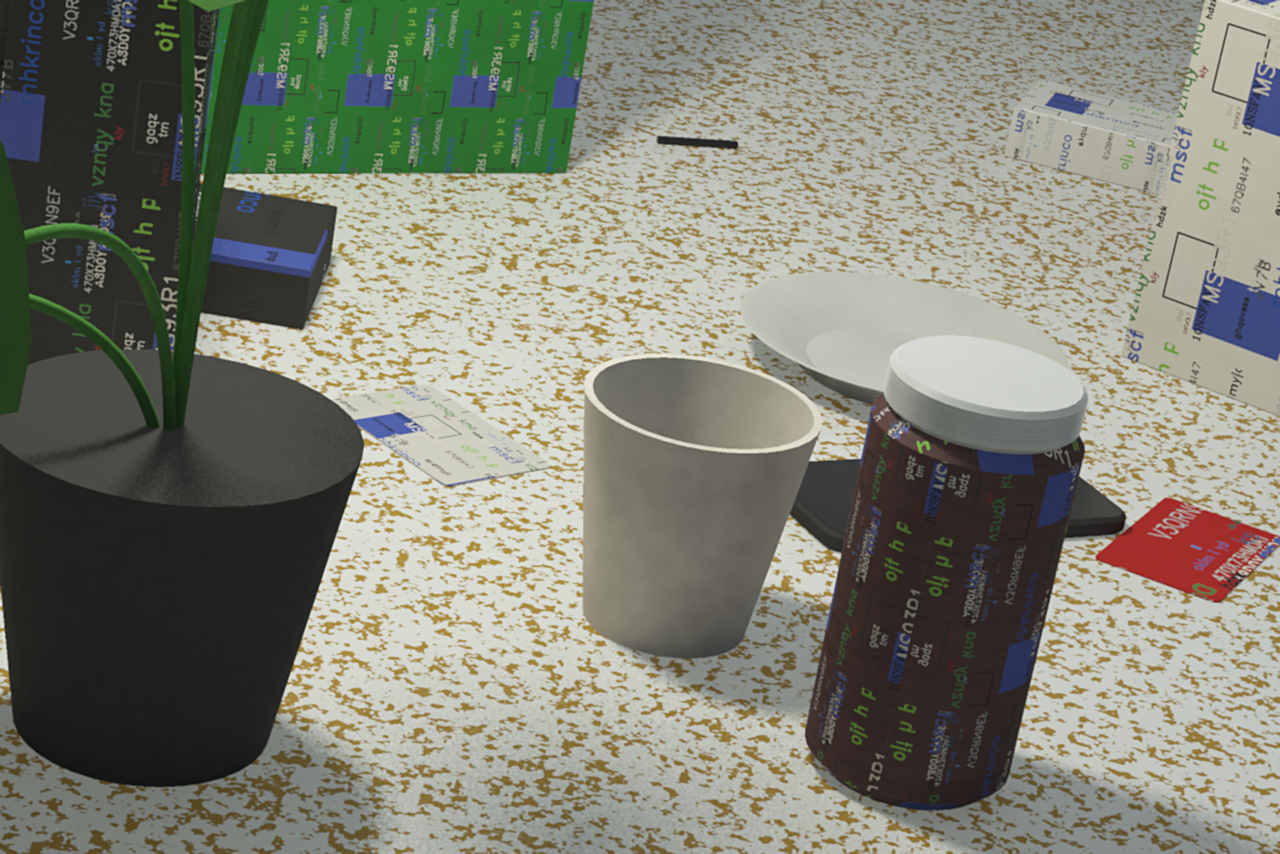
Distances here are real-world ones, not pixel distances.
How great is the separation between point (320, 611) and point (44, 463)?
0.196m

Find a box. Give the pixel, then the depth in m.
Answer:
[1092,136], 1.771 m

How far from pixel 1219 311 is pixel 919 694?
0.482 metres

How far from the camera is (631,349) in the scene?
143.2 centimetres

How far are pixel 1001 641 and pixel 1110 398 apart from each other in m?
0.432

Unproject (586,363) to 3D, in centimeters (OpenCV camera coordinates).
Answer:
(-2.3, -2.8, 140.8)

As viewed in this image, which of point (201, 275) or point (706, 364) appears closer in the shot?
point (201, 275)

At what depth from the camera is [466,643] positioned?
114.5cm

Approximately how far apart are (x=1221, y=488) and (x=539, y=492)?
0.314 metres

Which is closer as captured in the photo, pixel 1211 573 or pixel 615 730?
pixel 615 730

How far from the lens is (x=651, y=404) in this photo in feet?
3.910

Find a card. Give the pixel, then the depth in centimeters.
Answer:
[439,435], 130.8 centimeters

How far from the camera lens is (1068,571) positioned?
1.287 meters

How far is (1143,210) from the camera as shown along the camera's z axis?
174.1 centimetres

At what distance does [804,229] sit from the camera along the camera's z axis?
1.621 meters

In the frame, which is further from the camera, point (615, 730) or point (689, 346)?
point (689, 346)

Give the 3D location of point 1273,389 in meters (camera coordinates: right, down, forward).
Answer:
(0.291, -0.017, 1.483)

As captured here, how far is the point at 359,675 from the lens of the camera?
1.110 meters

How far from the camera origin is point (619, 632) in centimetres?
116.2
